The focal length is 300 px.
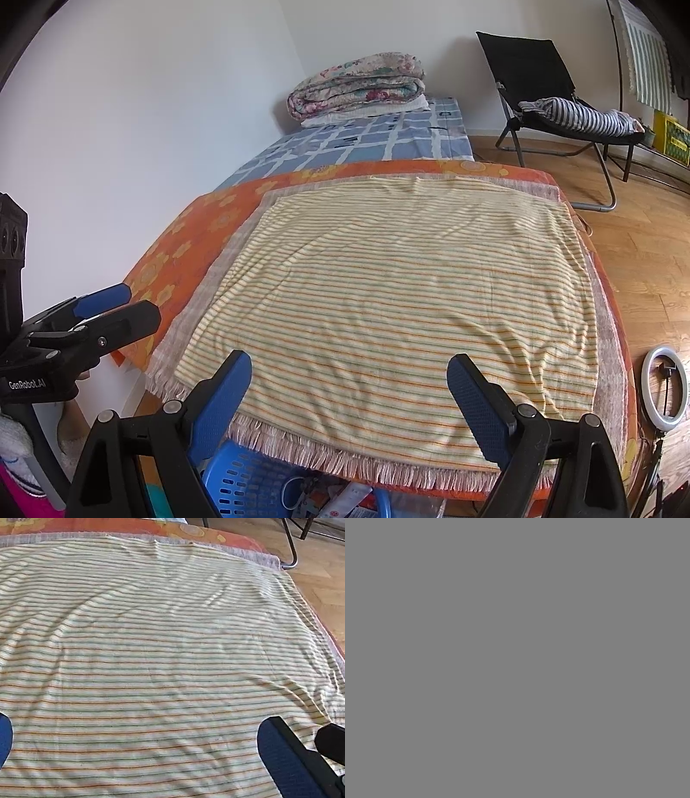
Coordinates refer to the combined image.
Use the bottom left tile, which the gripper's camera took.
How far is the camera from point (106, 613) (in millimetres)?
389

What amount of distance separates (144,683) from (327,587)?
135.1cm

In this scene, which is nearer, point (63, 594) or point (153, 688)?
point (153, 688)

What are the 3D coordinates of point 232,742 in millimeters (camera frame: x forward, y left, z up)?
(317, -68, -94)

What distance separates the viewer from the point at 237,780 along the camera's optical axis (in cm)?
28.9

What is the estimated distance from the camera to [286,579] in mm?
595

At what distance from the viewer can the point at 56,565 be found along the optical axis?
425 mm

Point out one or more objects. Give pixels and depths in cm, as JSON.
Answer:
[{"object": "bed", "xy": [131, 642], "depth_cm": 37.0}]

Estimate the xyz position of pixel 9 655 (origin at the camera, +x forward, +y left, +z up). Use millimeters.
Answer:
(308, 188, 0)

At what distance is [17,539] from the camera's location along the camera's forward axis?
1.450 feet

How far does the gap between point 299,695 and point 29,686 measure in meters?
0.34

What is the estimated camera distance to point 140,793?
0.26m

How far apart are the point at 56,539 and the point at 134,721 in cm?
36.0

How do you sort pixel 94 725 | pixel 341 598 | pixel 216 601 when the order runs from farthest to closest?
pixel 341 598 → pixel 216 601 → pixel 94 725

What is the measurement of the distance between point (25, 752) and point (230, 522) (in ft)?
5.43

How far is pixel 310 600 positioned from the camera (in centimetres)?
119.6

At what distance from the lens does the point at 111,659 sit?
1.132 ft

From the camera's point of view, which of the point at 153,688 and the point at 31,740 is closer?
the point at 31,740
